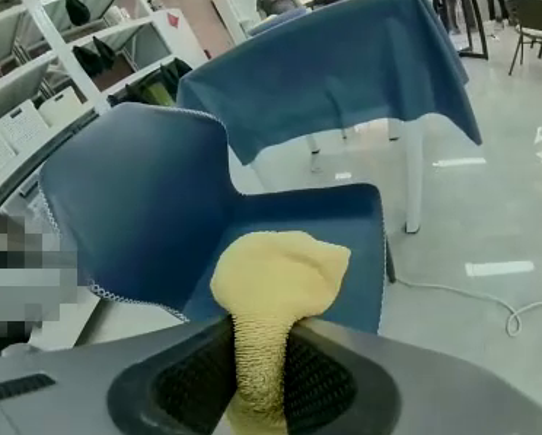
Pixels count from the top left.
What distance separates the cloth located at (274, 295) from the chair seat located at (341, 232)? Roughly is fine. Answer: It's about 36 cm.
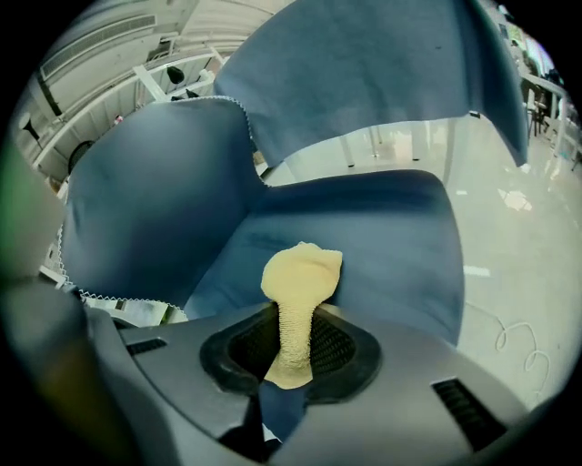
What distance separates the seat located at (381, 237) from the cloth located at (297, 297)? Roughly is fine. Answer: It's about 11 cm.
